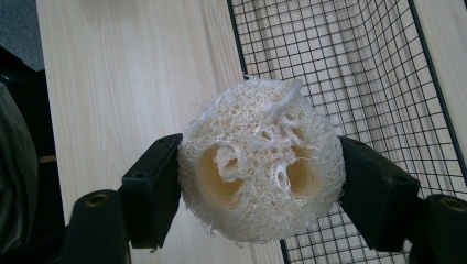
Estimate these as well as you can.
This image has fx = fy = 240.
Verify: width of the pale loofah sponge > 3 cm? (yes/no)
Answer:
yes
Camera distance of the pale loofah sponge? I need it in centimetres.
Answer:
7.2 cm
